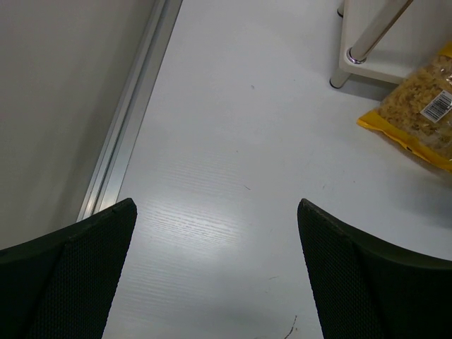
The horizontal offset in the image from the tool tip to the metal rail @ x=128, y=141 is 14.1 cm left.
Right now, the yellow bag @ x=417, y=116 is 38.1 cm from the gripper tips.
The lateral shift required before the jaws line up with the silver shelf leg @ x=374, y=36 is 19.7 cm right.
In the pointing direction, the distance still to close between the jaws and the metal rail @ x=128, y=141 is 21.3 cm.
